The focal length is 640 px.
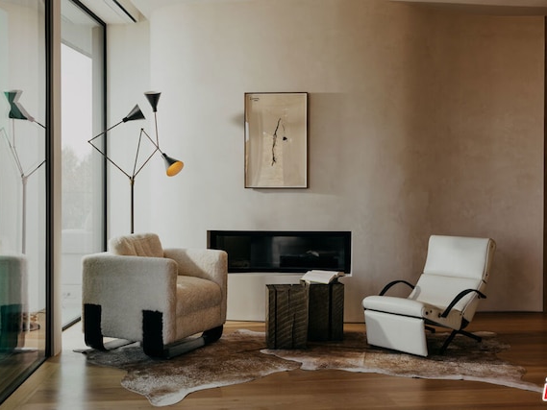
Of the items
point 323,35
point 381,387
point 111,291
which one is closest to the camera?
point 381,387

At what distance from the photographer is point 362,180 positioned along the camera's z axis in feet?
18.9

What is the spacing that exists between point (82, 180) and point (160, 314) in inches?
77.9

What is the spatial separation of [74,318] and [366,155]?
9.72 feet

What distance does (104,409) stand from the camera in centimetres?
338

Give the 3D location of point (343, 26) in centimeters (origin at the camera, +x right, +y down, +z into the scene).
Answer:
(63, -160, 572)

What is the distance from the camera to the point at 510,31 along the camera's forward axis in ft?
19.8

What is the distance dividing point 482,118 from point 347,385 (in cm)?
331

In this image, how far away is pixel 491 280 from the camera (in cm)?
613

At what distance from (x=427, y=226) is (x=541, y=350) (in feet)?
5.32

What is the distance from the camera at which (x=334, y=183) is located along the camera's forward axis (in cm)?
577

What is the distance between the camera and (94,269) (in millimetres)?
4497

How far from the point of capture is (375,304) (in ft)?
15.2

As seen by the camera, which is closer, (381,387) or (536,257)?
(381,387)

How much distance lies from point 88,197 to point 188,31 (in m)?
1.78

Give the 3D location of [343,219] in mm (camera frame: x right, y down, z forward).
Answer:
(634, 130, 5770)

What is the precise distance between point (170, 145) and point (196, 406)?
3.02m

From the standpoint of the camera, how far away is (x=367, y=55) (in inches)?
225

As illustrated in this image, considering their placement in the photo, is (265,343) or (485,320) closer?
(265,343)

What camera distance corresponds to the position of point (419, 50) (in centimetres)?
583

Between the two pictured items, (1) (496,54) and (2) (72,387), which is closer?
(2) (72,387)

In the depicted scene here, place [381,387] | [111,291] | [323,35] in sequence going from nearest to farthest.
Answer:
[381,387] → [111,291] → [323,35]

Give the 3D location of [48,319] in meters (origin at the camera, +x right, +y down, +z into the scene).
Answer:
(-1.52, 0.77, 4.34)
